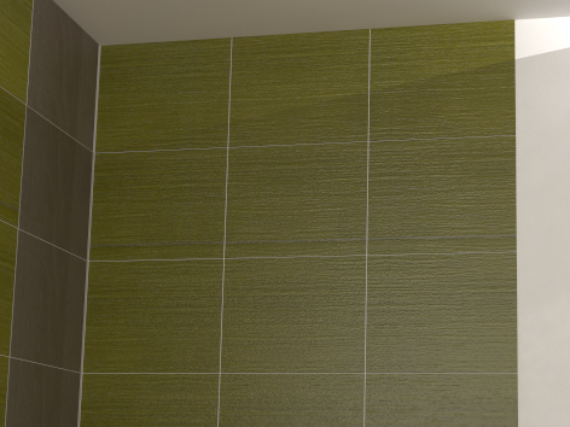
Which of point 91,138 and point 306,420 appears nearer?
point 306,420

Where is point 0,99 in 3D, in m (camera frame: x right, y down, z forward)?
(-0.88, -0.35, 3.44)

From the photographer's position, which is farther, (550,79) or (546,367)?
(550,79)

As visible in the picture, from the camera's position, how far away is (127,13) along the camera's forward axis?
12.8 feet

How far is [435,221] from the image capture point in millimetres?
3717

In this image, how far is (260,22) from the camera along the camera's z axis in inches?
155

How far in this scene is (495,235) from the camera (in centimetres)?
365

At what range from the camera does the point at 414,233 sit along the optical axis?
3.72 metres

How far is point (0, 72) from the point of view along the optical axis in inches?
136

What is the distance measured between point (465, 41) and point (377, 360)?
1.18 m

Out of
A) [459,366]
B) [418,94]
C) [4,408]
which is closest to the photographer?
[4,408]

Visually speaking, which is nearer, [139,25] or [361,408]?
[361,408]

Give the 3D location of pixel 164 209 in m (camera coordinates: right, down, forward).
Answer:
(-0.44, -0.01, 3.98)

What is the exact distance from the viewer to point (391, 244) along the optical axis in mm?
3736

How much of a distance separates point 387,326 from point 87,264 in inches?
45.1

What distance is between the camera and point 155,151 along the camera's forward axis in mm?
4043

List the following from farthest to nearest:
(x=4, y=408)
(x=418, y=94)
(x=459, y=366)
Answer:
(x=418, y=94) → (x=459, y=366) → (x=4, y=408)

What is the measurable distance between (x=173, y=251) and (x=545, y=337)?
4.48ft

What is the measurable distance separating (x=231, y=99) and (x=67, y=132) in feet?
1.98

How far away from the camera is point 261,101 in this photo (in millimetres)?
3986

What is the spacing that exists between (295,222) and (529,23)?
109cm

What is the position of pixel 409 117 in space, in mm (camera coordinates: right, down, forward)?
(445, -340, 3832)

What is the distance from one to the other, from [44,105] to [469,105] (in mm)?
1464
